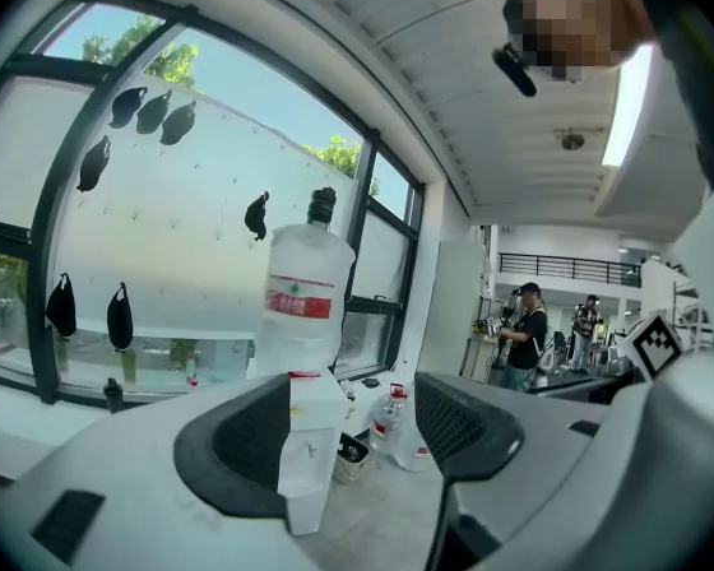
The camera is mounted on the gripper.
**Question:** Does the spot at (314, 161) sit beyond the 2.6 m mark from the camera?
**Answer:** no

**Question:** Does the spot at (186, 242) sit beyond the 0.56 m mark from the camera?
**Answer:** yes

**Question:** Does the spot at (459, 298) sit beyond the 0.69 m mark from the camera?
**Answer:** yes

**Question:** Does the spot at (267, 414) sit beyond the 0.03 m mark from the camera?
**Answer:** yes

**Question:** Does the spot at (437, 148) sit beyond the 1.1 m mark from the camera?
**Answer:** yes

**Question:** Does the spot at (351, 205) sit beyond the 3.3 m mark from the camera?
**Answer:** no

